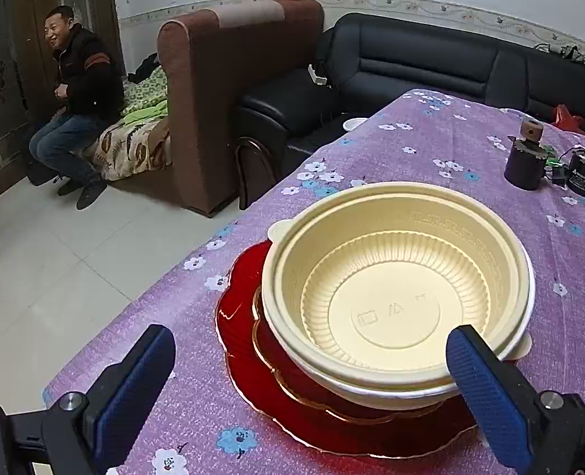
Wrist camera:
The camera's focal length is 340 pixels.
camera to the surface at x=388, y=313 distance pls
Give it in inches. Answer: 7.7 inches.
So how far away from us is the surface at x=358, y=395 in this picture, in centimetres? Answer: 13.1 centimetres.
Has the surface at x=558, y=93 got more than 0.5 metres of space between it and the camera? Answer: Yes.
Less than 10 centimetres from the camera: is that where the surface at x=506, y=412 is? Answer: Yes.
